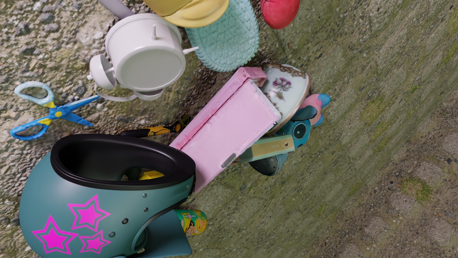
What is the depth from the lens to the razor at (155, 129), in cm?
61.0
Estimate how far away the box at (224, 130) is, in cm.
60.8
